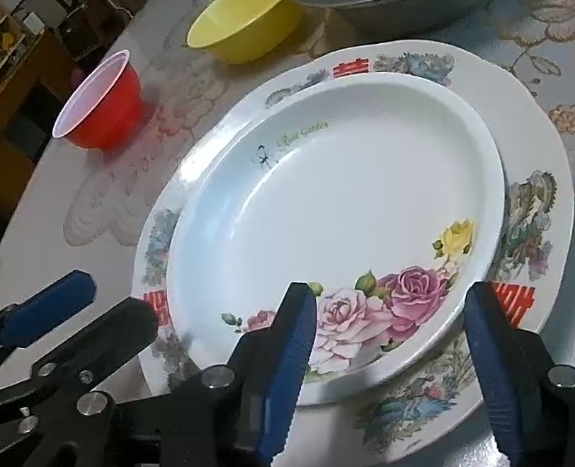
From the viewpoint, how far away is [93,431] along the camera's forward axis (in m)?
0.071

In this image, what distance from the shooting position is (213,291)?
0.659 ft

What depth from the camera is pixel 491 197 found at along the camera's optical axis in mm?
133

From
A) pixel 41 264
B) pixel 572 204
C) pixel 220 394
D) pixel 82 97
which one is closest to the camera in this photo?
pixel 220 394

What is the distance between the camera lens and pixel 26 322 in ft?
0.571

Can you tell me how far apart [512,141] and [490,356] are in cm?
8.8

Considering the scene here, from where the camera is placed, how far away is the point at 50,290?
0.197 metres

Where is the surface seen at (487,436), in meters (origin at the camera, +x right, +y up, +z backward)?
(0.066, -0.075, -0.131)

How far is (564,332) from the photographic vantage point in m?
0.132

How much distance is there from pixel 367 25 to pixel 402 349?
21.5 centimetres

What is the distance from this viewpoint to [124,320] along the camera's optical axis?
5.89 inches

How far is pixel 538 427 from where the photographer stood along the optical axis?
63 mm

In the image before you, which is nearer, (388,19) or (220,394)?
(220,394)

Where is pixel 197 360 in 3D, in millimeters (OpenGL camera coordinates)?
(-38, -51, -169)

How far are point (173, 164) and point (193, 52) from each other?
7.03 inches

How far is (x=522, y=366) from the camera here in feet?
0.251

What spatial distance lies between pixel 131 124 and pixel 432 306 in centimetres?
36.3

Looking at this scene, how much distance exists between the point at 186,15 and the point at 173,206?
0.419m

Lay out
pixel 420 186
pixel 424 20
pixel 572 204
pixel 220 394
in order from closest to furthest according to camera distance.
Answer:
pixel 220 394 → pixel 572 204 → pixel 420 186 → pixel 424 20

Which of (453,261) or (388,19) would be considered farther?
(388,19)

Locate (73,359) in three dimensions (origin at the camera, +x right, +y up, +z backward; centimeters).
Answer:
(-7.3, -4.3, -13.0)

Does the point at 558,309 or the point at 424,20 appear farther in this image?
the point at 424,20

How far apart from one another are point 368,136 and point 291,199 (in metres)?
0.049
